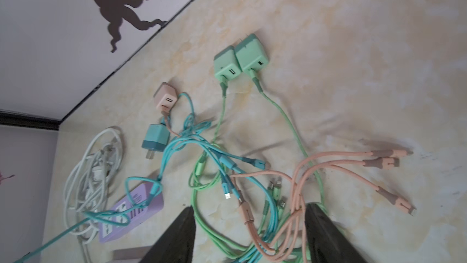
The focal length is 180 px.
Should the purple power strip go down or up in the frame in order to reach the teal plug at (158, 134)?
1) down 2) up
2)
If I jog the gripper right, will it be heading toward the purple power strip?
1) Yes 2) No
2)
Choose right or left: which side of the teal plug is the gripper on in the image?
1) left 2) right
2)
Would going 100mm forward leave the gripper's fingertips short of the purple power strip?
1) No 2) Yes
2)
